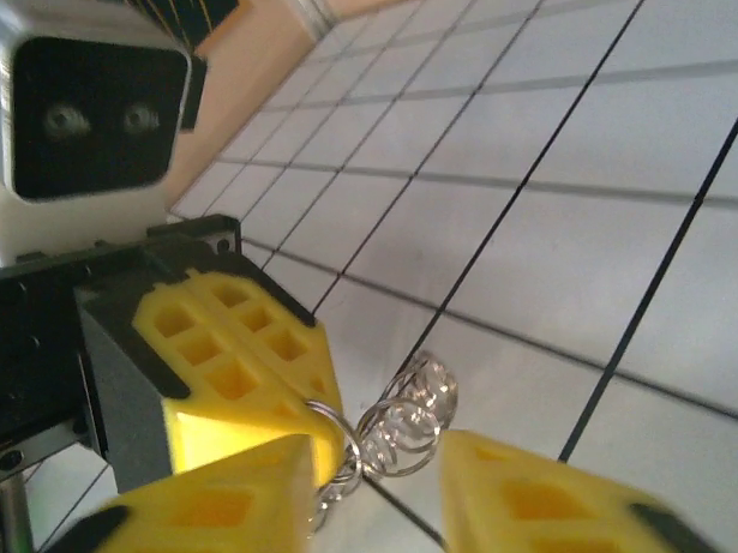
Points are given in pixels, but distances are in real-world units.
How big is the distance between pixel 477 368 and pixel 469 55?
1.093 ft

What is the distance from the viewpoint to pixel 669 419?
183 mm

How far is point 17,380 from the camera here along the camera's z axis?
4.78 inches

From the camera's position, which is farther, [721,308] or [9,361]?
[721,308]

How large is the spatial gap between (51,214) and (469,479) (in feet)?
0.435

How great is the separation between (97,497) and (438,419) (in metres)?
0.287

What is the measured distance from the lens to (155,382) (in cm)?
10.2

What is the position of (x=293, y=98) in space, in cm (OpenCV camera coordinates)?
(-10.4, -24.5, 65.4)

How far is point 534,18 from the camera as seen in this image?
42.5 cm

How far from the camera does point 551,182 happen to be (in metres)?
0.294

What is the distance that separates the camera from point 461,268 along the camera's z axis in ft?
0.960

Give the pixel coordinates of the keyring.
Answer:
(414,412)

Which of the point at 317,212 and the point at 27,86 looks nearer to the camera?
the point at 27,86

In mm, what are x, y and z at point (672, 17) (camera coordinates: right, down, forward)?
(208, -177, 325)

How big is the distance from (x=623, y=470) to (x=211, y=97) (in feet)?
2.343

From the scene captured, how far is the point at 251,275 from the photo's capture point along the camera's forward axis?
0.142 metres

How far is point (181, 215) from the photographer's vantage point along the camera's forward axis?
62.0 cm
